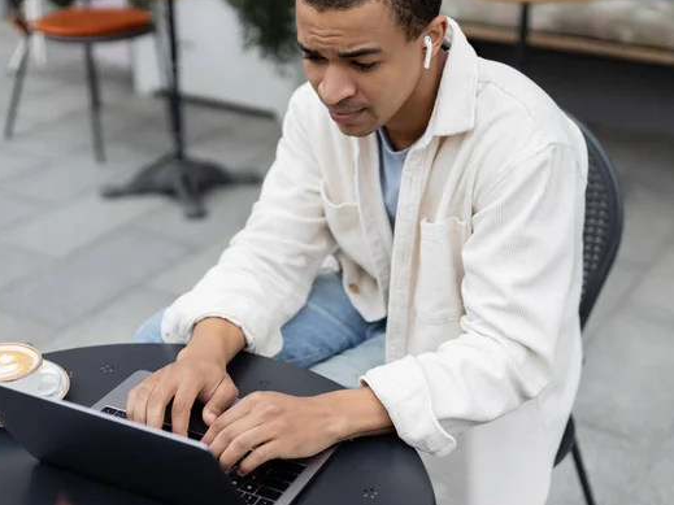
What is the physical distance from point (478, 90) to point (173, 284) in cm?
183

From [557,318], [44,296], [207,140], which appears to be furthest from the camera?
[207,140]

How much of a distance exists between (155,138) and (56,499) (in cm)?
321

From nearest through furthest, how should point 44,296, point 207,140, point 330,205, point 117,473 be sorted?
point 117,473 → point 330,205 → point 44,296 → point 207,140

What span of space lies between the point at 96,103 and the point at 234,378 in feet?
9.37

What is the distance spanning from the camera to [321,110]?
1.42 meters

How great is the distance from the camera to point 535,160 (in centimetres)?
119

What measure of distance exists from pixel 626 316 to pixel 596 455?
0.67 metres

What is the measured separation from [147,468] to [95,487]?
0.13 meters

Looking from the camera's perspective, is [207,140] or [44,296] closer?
[44,296]

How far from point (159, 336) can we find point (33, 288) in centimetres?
161

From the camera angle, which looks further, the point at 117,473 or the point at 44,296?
the point at 44,296

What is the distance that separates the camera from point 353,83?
3.80 feet

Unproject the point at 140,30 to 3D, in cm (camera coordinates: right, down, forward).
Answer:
(-75, -85, 365)

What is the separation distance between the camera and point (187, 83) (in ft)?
14.7

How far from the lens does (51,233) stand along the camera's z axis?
3257 millimetres

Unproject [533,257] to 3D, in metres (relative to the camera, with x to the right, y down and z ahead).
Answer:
(0.24, 0.01, 1.18)

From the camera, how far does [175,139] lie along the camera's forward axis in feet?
11.7

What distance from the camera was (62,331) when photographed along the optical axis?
2678 millimetres

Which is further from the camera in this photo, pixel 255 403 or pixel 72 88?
pixel 72 88

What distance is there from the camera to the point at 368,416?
1091 millimetres

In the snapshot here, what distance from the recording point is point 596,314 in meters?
2.71

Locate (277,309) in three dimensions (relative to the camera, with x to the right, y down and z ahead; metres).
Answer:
(-0.09, 0.09, 1.43)
